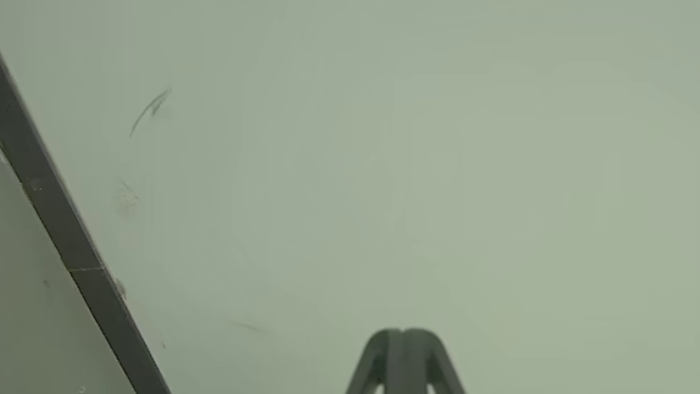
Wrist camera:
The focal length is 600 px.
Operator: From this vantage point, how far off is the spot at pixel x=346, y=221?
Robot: 57.0 cm
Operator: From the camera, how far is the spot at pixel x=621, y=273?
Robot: 53.5 cm
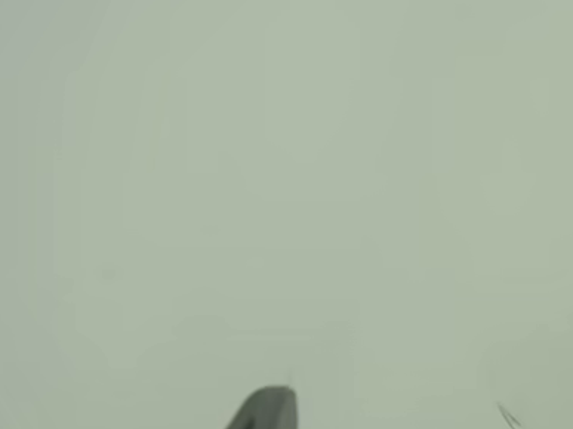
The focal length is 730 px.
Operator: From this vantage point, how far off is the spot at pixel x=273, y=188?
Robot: 56.6 cm
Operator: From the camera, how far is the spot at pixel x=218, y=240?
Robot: 59.1 cm
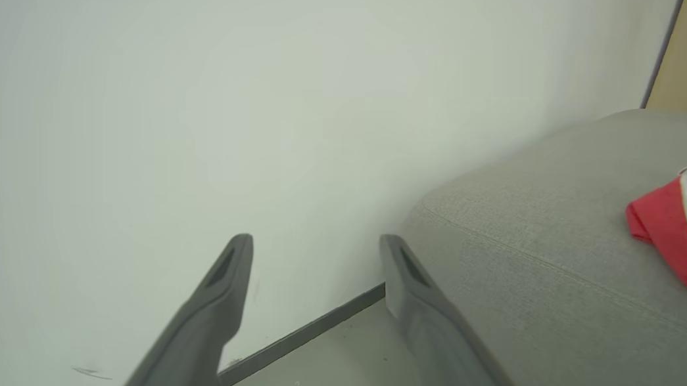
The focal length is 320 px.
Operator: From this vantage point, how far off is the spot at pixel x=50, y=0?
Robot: 24.8 cm
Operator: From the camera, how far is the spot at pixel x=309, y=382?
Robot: 54.2 cm
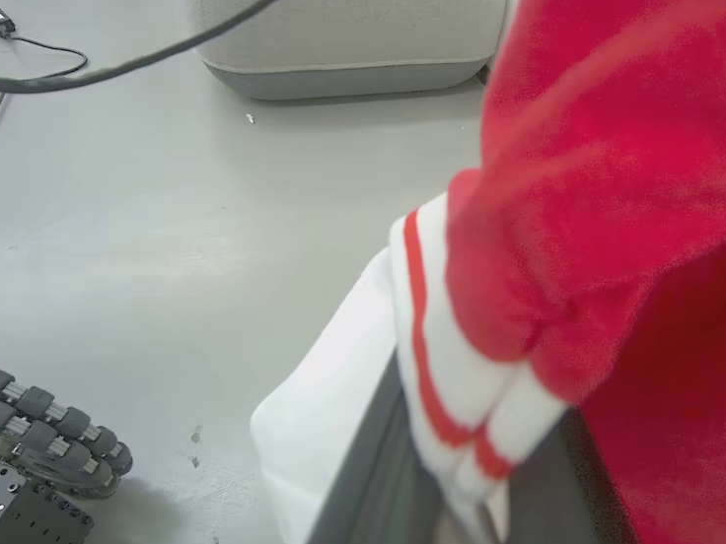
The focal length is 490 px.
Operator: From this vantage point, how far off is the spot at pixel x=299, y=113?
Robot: 77.2 cm
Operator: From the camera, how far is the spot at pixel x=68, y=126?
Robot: 73.4 cm
